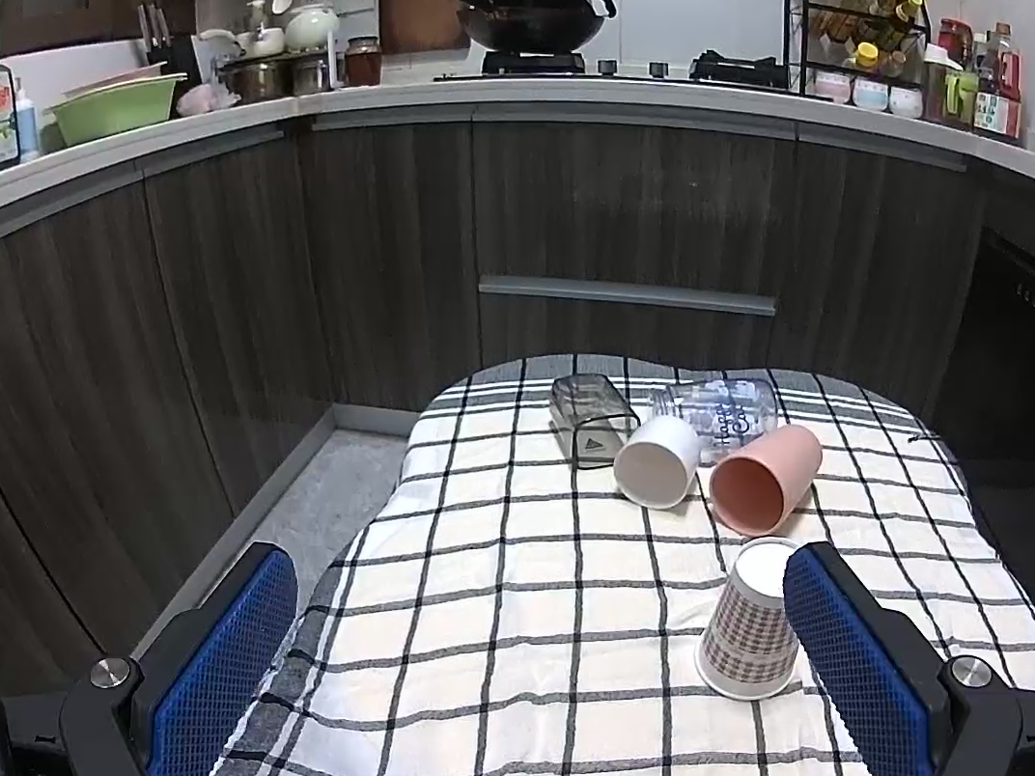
the white cup near [656, 466] - width ... 6.4 centimetres
the pink cup near [758, 484] or the black-and-white checked cloth near [489, 767] in front ... The black-and-white checked cloth
camera range to the white cup near [656, 466] ... 48.9 centimetres
